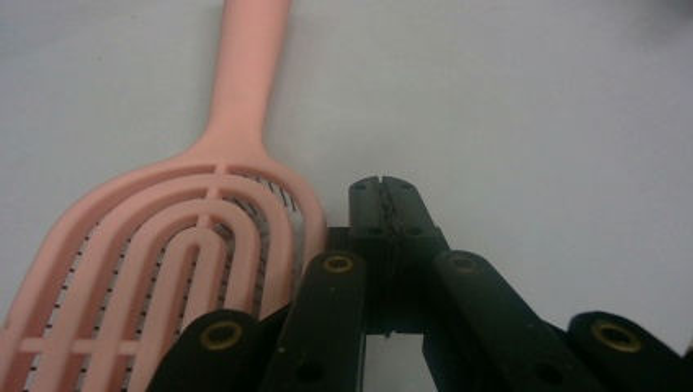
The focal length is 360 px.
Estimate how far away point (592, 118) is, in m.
0.175
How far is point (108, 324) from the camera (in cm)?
8.4
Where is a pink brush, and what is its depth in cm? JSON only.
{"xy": [152, 257], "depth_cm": 9.4}
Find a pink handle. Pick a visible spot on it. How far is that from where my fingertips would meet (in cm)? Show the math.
Where the fingertips would meet: pixel (376, 220), depth ≈ 11.4 cm
Pink handle: pixel (254, 23), depth ≈ 14.9 cm
Forward = object depth − fingertip depth = 14.9 − 11.4 = 3.5 cm
Right of the fingertips ≈ -4.8 cm
Down from the fingertips ≈ -8.0 cm
Straight-line distance = √(forward² + right² + down²) = √(3.5² + (-4.8)² + (-8.0)²) = 10.0 cm
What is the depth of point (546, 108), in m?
0.175
